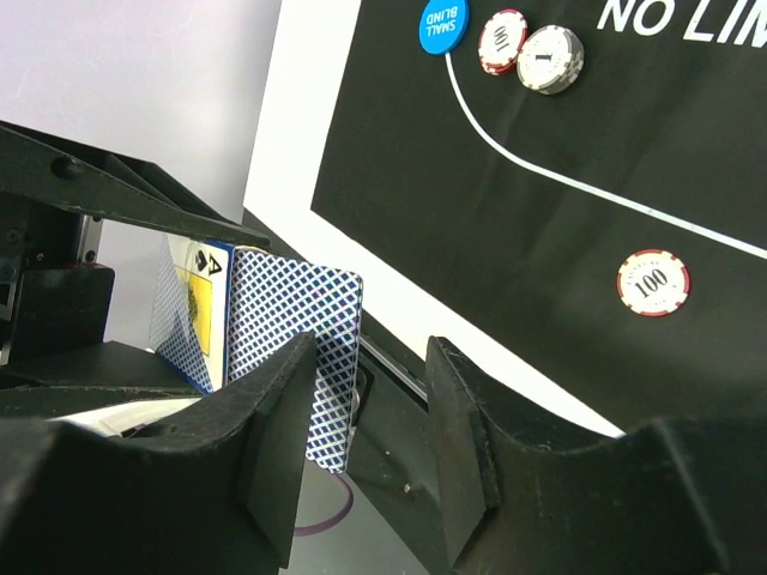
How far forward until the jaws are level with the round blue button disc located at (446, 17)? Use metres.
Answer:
0.334 m
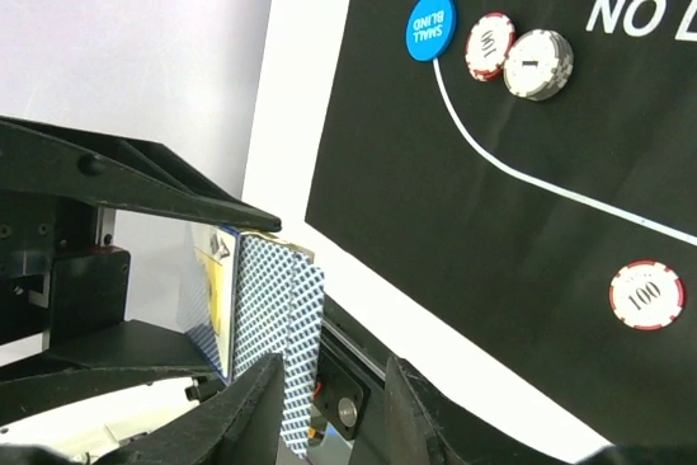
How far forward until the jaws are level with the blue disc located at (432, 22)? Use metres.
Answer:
0.344 m
